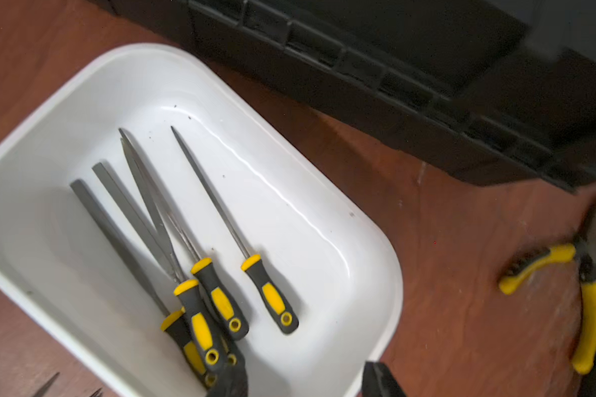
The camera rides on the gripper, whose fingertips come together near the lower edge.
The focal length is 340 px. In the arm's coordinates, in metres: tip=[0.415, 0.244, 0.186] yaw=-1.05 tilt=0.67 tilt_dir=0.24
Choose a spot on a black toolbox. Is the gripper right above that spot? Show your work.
Black toolbox: at (446, 21)
Going straight down, the gripper lands at: (268, 308)
Gap right in the image ≈ 0.059 m
Gap up in the image ≈ 0.125 m
Image right, in the arm's axes = (cos(yaw), sin(yaw)) = (cos(-1.05), sin(-1.05)) = (0.498, -0.867)
Image up, in the arm's axes = (-sin(yaw), cos(yaw)) = (0.867, 0.498)
Move = gap right * image right + gap up * image up = 0.059 * (0.498, -0.867) + 0.125 * (0.867, 0.498) = (0.138, 0.011) m
Target = tip + move = (0.415, 0.244) + (0.138, 0.011) = (0.553, 0.255) m
Length of the move = sqrt(0.138^2 + 0.011^2) = 0.138 m
Lined up (within 0.02 m)? 0.138 >= 0.02, so no
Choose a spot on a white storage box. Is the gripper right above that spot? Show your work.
White storage box: at (40, 250)
Going straight down, the gripper lands at: (268, 308)
Gap right in the image ≈ -0.154 m
Gap up in the image ≈ 0.037 m
Image right, in the arm's axes = (cos(yaw), sin(yaw)) = (cos(-1.05), sin(-1.05)) = (0.498, -0.867)
Image up, in the arm's axes = (-sin(yaw), cos(yaw)) = (0.867, 0.498)
Move = gap right * image right + gap up * image up = -0.154 * (0.498, -0.867) + 0.037 * (0.867, 0.498) = (-0.045, 0.152) m
Target = tip + move = (0.415, 0.244) + (-0.045, 0.152) = (0.370, 0.396) m
Length of the move = sqrt((-0.045)^2 + 0.152^2) = 0.159 m
Lined up (within 0.02 m)? 0.159 >= 0.02, so no
